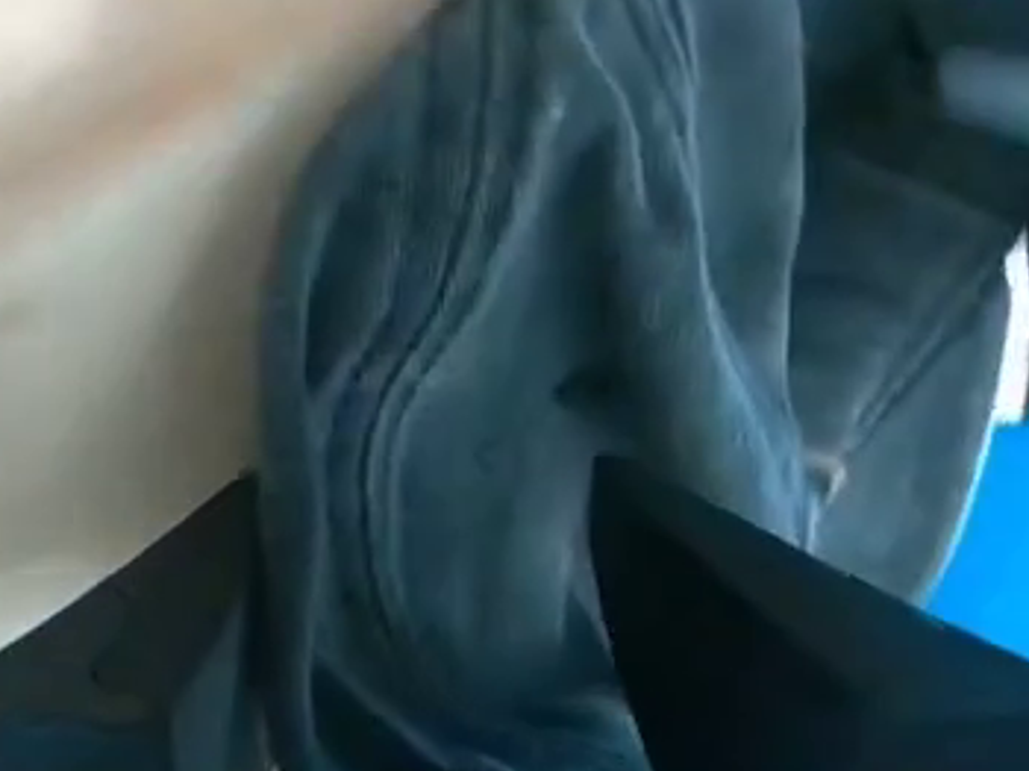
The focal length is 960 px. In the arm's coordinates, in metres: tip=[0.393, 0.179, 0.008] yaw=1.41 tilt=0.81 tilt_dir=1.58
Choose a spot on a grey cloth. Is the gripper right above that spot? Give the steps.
Grey cloth: pixel (557, 410)
Where the gripper would land: (458, 509)
Gap right in the picture ≈ 0.017 m
Gap up in the picture ≈ 0.009 m
Picture right, in the arm's axes = (cos(yaw), sin(yaw)) = (cos(1.41), sin(1.41)) = (0.160, 0.987)
Picture up, in the arm's axes = (-sin(yaw), cos(yaw)) = (-0.987, 0.160)
Move = gap right * picture right + gap up * picture up = 0.017 * (0.160, 0.987) + 0.009 * (-0.987, 0.160) = (-0.006, 0.018) m
New position = tip + move = (0.393, 0.179) + (-0.006, 0.018) = (0.387, 0.197) m
Length of the move = sqrt((-0.006)^2 + 0.018^2) = 0.019 m
Lined up (within 0.02 m)? 0.019 < 0.02, so yes
